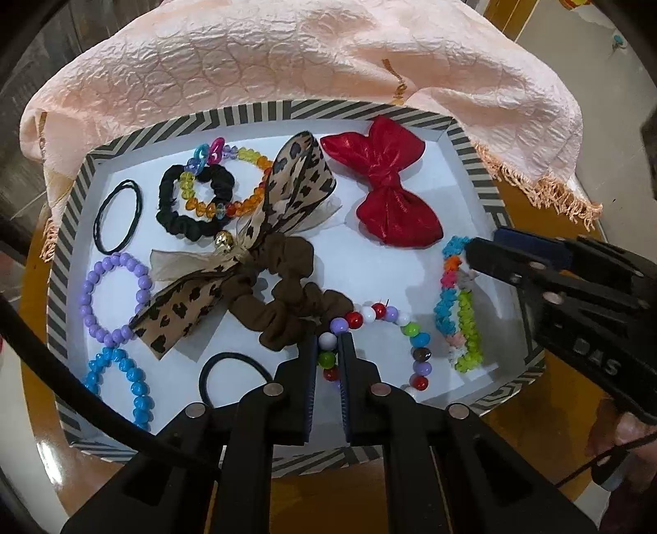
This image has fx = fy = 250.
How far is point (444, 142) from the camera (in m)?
0.197
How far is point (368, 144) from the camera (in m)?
0.166
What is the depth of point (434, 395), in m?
0.140
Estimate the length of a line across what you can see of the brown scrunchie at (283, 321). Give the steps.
True size ≈ 4.6 cm
Edges: (242, 323), (312, 271)
Apparent size = √((312 - 242)² + (323 - 271)²) = 87 px
